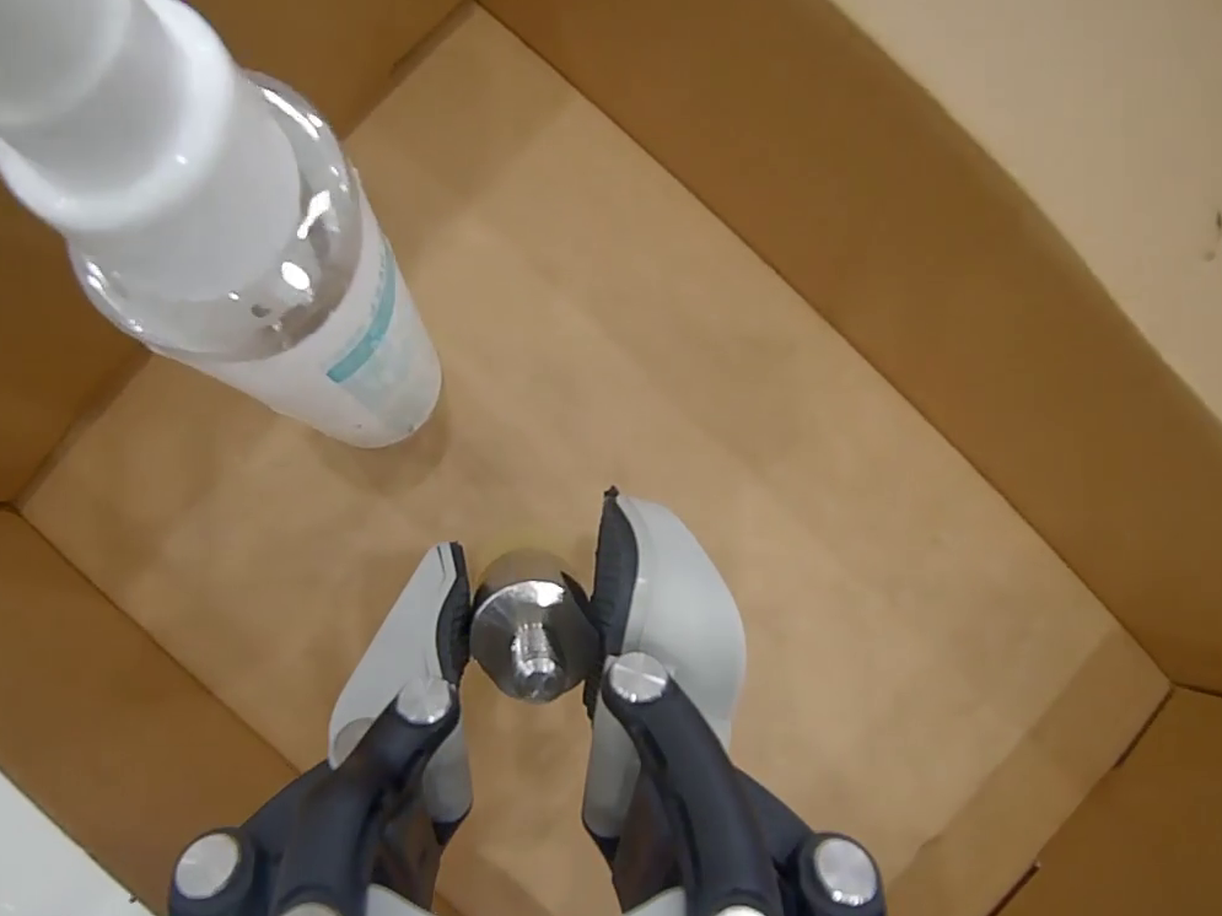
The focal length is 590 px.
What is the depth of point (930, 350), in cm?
15.0
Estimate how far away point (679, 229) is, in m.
0.168
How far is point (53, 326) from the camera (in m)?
0.139
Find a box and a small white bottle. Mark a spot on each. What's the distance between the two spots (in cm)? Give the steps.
Box: at (749, 225), depth ≈ 16.1 cm
Small white bottle: at (209, 206), depth ≈ 6.1 cm
Difference across the image ≈ 10.7 cm
Depth difference = 16.1 - 6.1 = 10.0 cm
Straight-line distance = √(difference across the image² + depth difference²) = √(10.7² + 10.0²) = 14.6 cm
